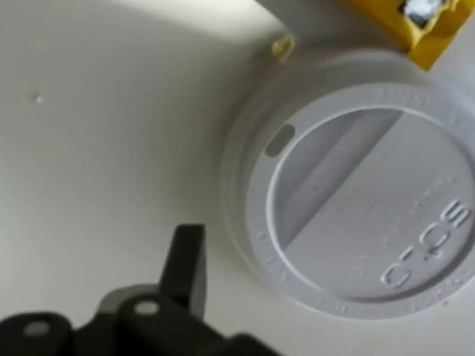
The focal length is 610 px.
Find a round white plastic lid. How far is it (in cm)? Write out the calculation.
Pixel: (382, 197)
Opposite edges: (313, 308), (417, 69)
Apparent size = √((417 − 313)² + (308 − 69)²) = 261 px
Physical size ≈ 8.3 cm
Depth = focal length × physical size ÷ apparent size = 610 × 8.3 ÷ 261 = 19.4 cm
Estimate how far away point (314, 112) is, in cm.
18.1
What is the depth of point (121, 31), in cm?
17.9
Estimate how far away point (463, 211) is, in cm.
19.0
